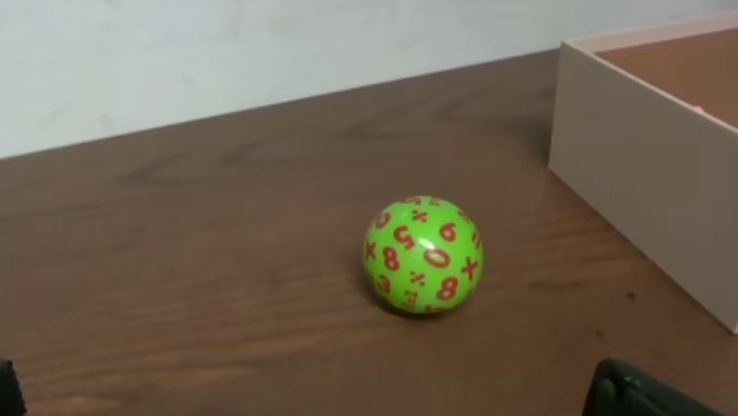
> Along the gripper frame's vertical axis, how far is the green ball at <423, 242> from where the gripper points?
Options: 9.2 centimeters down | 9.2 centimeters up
9.2 centimeters down
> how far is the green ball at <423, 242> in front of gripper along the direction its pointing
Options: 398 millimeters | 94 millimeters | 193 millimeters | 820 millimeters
193 millimeters
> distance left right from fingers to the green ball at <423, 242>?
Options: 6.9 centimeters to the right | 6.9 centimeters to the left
6.9 centimeters to the right
